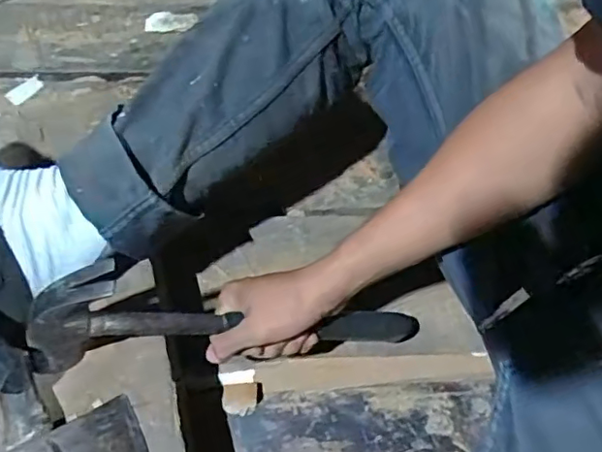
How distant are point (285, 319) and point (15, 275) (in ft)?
0.683

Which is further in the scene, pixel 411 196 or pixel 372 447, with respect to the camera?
pixel 372 447

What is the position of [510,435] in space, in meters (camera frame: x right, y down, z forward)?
(0.133, 0.133, 0.358)

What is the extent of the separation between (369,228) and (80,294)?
21.1 cm

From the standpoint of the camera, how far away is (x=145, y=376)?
0.462 metres

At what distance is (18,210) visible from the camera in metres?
0.436

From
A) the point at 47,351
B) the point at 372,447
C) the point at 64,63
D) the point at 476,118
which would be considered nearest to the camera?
the point at 476,118

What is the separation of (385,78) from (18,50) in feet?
1.676

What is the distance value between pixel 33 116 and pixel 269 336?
43.8cm

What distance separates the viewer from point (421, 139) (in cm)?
45.4

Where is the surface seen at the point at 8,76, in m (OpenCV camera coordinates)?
(-0.369, -0.189, 0.710)

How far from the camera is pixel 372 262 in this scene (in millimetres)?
426

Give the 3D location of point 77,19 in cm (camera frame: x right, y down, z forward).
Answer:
(-30.0, -27.6, 75.6)

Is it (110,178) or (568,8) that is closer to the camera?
(110,178)

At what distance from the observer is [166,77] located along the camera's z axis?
1.519 ft

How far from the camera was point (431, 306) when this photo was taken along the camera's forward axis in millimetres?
589

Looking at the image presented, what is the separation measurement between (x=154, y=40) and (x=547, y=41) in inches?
19.51

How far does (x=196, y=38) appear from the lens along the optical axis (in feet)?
1.553

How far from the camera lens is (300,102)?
0.474 m

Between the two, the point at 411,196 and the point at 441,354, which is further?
the point at 441,354

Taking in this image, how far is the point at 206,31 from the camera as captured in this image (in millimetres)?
470

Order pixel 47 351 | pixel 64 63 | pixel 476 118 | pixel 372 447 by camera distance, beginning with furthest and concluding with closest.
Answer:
pixel 64 63
pixel 372 447
pixel 47 351
pixel 476 118

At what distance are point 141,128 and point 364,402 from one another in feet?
1.065
